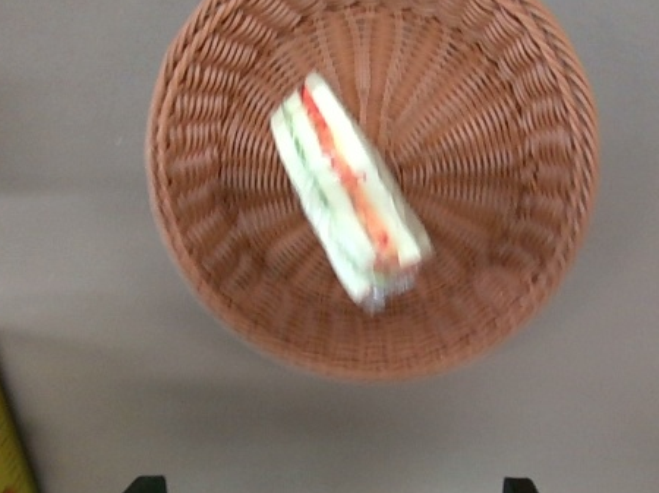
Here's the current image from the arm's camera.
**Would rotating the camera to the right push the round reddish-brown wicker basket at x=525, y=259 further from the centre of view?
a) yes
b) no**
b)

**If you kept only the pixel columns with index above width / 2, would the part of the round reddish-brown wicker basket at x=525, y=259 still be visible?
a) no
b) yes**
b)

